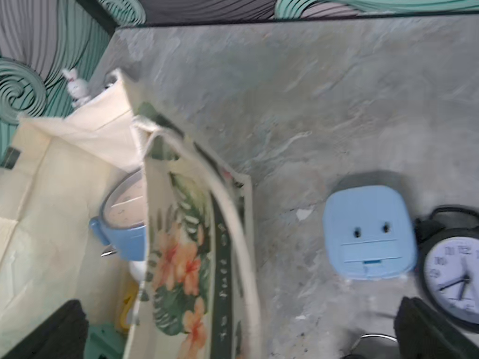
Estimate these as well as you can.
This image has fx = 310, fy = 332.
To centre the black round clock @ (469, 278) in the shot, which way should the camera pan, right or left?
Right.
A person stands in front of the camera, facing it. Which of their hands, right or left, is farther from the black round clock @ (469, 278)?
Right.
Which half of the picture (left or right) would you mask so that the blue clock @ (369, 231) stays visible?
Left.
